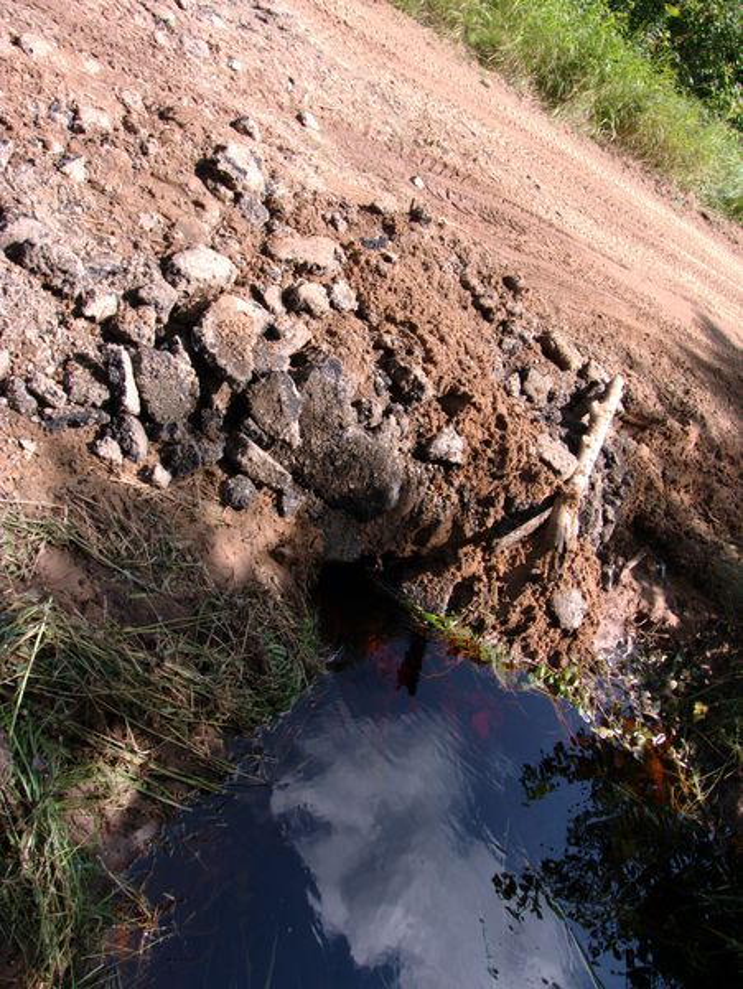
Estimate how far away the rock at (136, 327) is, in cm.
326.0
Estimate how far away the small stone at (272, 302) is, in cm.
363.1
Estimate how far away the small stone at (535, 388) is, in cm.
413.3
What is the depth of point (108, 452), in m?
3.121
